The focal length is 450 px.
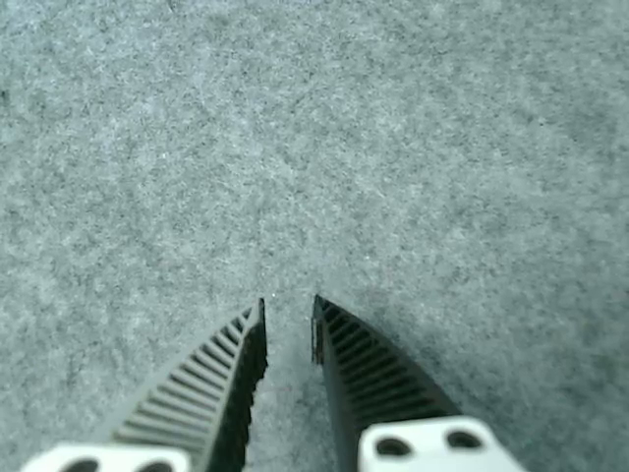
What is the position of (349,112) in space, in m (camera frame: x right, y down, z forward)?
(0.019, -0.049, 0.185)

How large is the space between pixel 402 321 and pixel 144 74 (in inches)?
5.92

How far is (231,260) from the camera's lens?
17.5 centimetres

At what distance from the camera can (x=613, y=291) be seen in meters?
0.162

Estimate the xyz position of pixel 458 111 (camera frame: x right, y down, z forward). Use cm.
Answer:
(6.3, -4.8, 18.2)

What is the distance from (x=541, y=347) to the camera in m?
0.160

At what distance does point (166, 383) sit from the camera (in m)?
0.092

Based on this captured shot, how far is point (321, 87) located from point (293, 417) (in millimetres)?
131

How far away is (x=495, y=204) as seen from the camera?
17.2cm

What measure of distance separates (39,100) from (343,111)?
0.438 ft

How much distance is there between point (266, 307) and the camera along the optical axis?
6.64 inches

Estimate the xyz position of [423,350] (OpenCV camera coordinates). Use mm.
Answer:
(43, 44, 162)

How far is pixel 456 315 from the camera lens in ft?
0.538

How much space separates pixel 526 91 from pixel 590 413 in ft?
0.403

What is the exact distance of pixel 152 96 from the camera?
7.63 inches

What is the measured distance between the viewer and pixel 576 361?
15.8cm

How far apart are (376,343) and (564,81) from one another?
5.75 inches

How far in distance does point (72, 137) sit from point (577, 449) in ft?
0.747
